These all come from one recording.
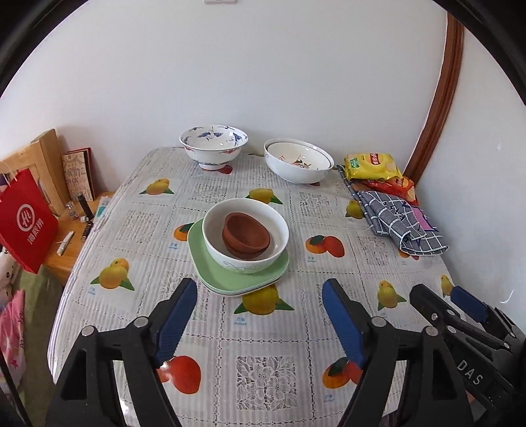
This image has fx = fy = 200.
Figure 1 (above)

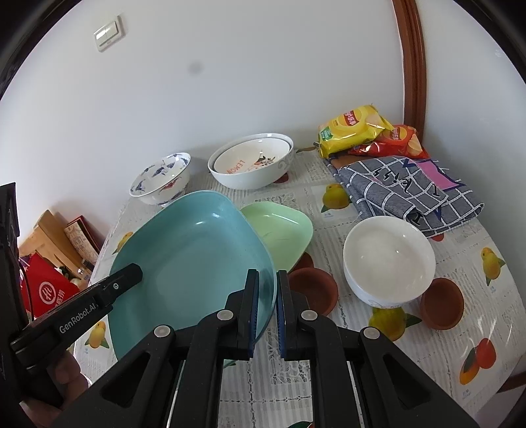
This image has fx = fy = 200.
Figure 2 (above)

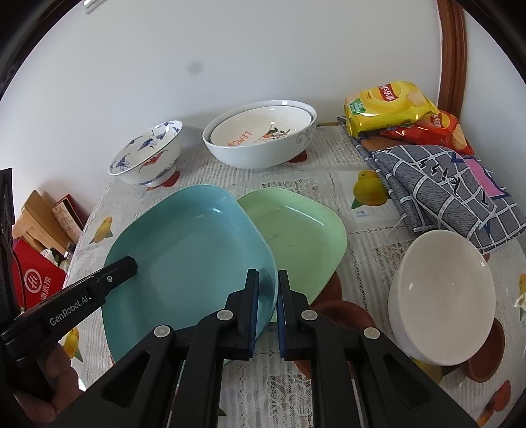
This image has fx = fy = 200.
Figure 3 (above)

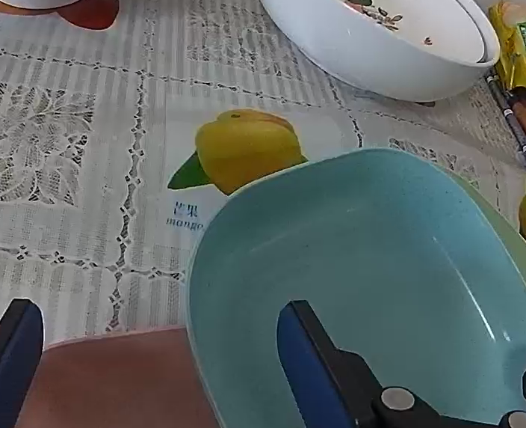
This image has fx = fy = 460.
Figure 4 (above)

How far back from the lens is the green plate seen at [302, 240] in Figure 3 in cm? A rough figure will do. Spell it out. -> twenty-three centimetres
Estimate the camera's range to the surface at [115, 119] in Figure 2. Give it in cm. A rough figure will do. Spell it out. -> forty-one centimetres
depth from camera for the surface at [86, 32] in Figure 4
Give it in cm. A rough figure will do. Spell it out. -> twenty-four centimetres
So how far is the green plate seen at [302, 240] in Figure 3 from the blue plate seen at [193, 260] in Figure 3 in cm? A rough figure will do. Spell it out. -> thirteen centimetres
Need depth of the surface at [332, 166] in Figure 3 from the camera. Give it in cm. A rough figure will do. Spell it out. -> thirty centimetres
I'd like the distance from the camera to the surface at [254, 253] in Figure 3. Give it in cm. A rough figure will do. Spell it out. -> thirteen centimetres
